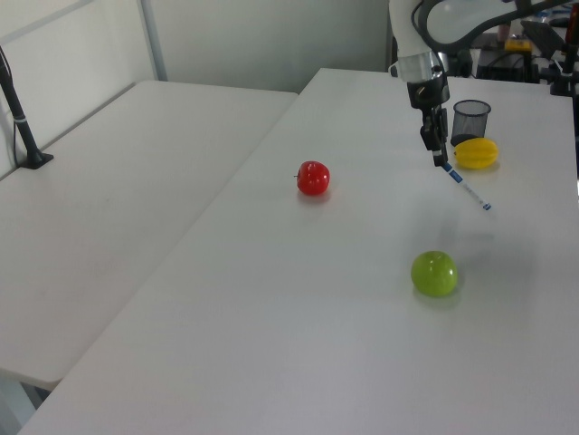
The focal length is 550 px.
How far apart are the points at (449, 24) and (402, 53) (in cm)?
15.7
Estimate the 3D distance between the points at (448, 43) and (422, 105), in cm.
17.3
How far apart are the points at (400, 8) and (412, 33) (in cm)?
4.7
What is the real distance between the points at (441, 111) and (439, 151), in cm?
7.8
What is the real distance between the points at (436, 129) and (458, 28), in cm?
23.7
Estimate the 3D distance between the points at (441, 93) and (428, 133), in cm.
7.8
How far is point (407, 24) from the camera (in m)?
0.98
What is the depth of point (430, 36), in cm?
89.2
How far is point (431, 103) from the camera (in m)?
1.04
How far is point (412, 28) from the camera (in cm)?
98.0
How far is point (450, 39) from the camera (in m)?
0.88
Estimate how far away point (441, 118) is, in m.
1.06
